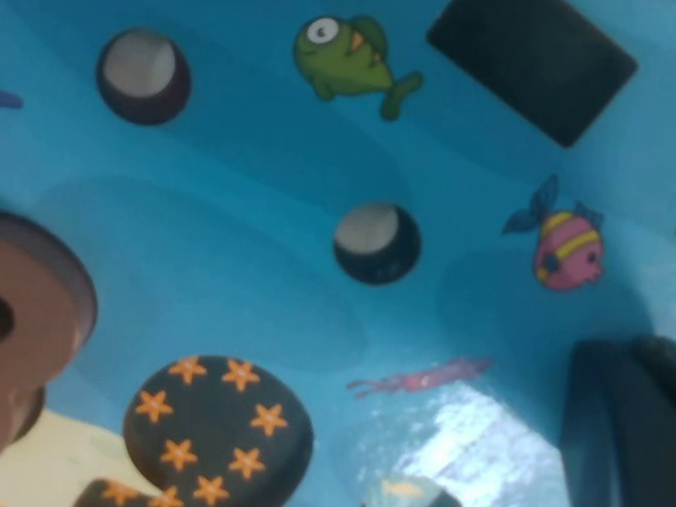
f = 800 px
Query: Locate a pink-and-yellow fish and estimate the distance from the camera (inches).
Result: (564, 245), 4.9 in
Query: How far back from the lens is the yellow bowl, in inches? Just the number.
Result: Not found
